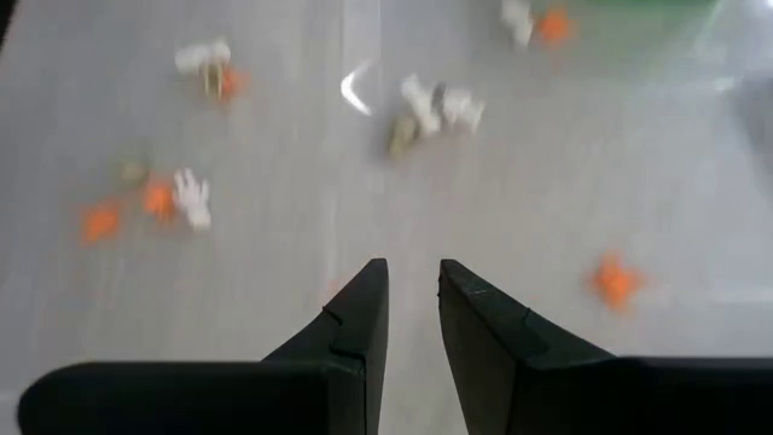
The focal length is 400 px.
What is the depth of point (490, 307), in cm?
7.8
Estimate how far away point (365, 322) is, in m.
0.070
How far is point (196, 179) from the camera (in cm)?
23.5
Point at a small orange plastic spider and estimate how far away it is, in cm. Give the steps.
Location: (160, 191)
Opposite edges: (160, 181), (160, 220)
Size in pixels = 220 − 181 = 39 px
Real size ≈ 2.3 cm
Distance from the camera = focal length × real size ÷ size in pixels = 400 × 2.3 ÷ 39 = 23.6 cm
